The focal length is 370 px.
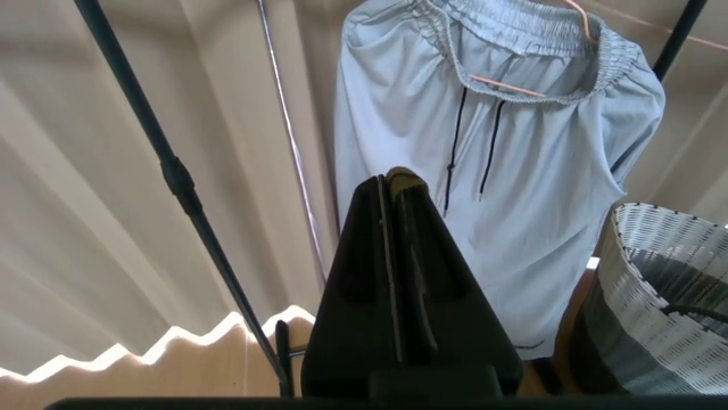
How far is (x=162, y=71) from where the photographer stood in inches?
24.19

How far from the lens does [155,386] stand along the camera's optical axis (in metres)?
1.176

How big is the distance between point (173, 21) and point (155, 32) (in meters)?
0.033

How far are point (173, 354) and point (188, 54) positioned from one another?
102.7 cm

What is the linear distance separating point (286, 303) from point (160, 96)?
839mm

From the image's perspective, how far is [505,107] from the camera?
1.587 feet

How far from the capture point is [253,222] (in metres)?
0.958

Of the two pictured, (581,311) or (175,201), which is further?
(581,311)

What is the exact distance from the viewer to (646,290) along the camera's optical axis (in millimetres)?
754

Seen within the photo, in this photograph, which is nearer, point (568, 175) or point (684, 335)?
point (568, 175)

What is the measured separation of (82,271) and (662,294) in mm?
1542

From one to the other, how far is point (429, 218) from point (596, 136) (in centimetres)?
42.8

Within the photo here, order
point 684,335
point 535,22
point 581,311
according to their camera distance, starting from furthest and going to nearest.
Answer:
point 581,311
point 684,335
point 535,22

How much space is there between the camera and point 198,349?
1.247 metres

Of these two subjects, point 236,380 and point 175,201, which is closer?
point 175,201

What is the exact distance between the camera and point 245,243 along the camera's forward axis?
38.56 inches

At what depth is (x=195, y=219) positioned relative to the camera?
1.909 ft

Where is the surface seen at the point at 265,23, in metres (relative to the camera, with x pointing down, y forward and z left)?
(-0.266, 0.552, 0.142)

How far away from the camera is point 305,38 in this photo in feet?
1.919

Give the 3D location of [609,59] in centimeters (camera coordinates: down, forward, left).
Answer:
(-15.1, 39.3, -26.1)

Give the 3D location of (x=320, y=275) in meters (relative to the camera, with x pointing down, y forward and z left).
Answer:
(0.203, 1.065, 0.118)

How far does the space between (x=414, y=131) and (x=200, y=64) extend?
389 mm

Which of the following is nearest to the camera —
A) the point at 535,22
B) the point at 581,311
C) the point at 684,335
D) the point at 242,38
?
the point at 535,22
